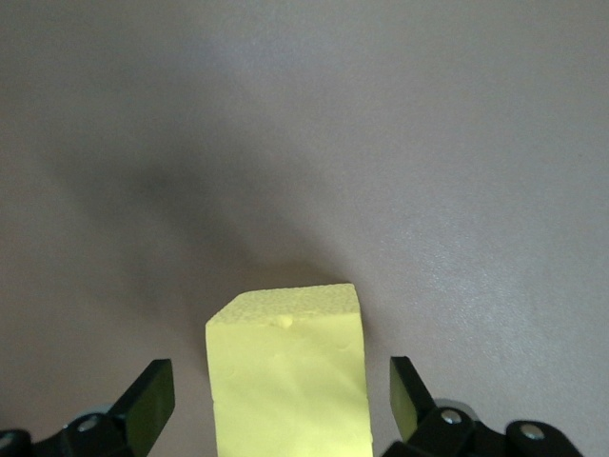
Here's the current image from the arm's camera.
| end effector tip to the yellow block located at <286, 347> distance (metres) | 0.036 |
